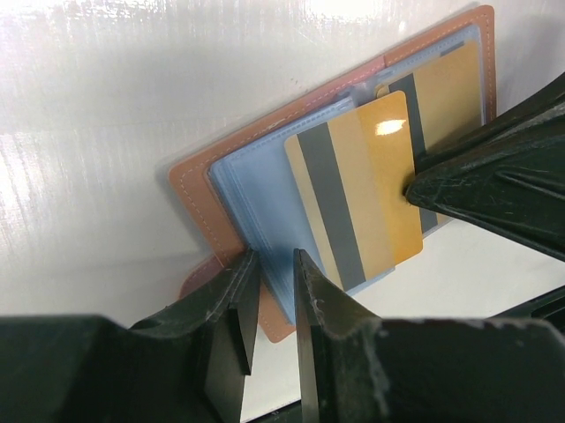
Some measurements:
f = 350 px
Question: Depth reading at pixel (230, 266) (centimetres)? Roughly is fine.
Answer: roughly 11 centimetres

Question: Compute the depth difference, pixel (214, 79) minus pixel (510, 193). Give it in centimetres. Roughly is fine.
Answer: roughly -2 centimetres

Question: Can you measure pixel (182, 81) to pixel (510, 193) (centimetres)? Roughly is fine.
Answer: roughly 14 centimetres

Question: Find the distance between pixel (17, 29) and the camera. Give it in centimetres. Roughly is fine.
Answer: roughly 9 centimetres

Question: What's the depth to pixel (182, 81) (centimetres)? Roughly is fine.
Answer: roughly 12 centimetres

